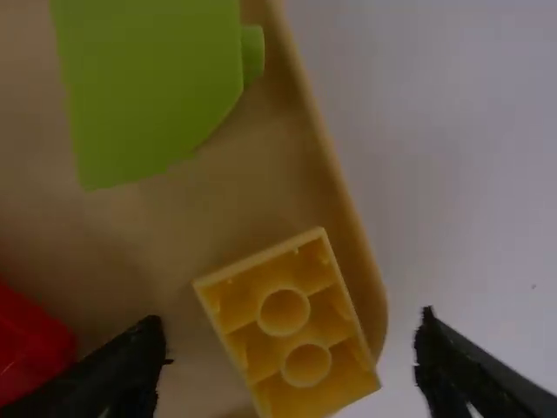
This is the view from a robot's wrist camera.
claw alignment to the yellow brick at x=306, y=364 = 0.5 cm right, 0.2 cm down
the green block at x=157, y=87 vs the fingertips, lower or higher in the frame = higher
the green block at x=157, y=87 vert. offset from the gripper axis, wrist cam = 6.7 cm up
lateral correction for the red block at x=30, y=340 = 5.6 cm left
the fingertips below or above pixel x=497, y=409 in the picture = above
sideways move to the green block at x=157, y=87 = 2.2 cm left
